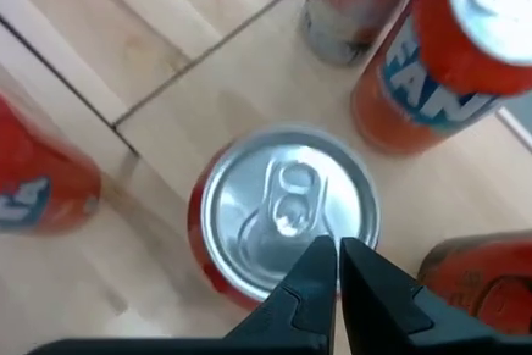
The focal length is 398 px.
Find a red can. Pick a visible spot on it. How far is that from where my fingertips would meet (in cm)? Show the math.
Where the fingertips would meet: pixel (346, 257), depth ≈ 10.9 cm
Red can: pixel (282, 222), depth ≈ 11.7 cm
Ahead = object depth − fingertip depth = 11.7 − 10.9 = 0.8 cm
Right of the fingertips ≈ -1.8 cm
Down from the fingertips ≈ -0.9 cm
Distance = √(ahead² + right² + down²) = √(0.8² + (-1.8)² + (-0.9)²) = 2.2 cm
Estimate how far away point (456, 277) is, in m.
0.20
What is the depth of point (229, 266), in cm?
11.2
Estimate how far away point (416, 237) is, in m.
0.25
